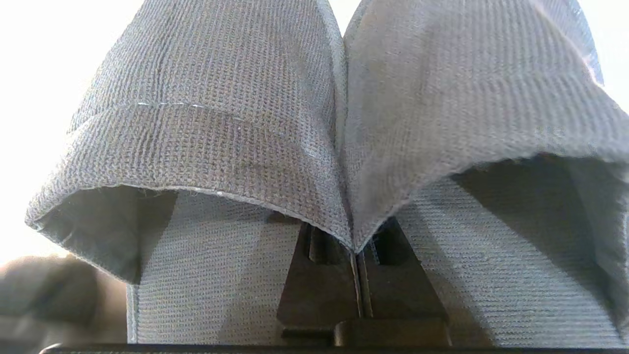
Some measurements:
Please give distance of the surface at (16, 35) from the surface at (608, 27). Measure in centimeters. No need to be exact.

76 cm

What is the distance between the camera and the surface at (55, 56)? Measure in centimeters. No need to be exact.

40 cm

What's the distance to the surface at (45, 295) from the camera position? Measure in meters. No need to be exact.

0.45 m

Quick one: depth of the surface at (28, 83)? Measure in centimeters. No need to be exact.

41 cm

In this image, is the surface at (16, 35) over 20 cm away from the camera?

Yes

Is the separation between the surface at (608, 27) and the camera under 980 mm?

Yes

